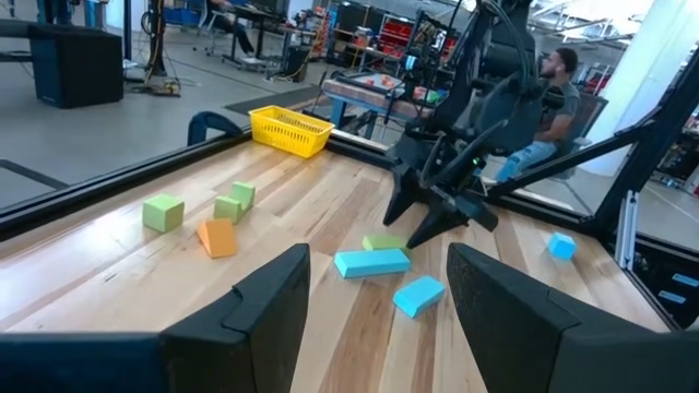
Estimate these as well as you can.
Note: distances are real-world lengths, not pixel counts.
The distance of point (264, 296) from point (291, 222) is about 40.7 cm.
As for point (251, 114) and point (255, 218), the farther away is point (251, 114).
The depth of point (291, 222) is 47.3 cm.
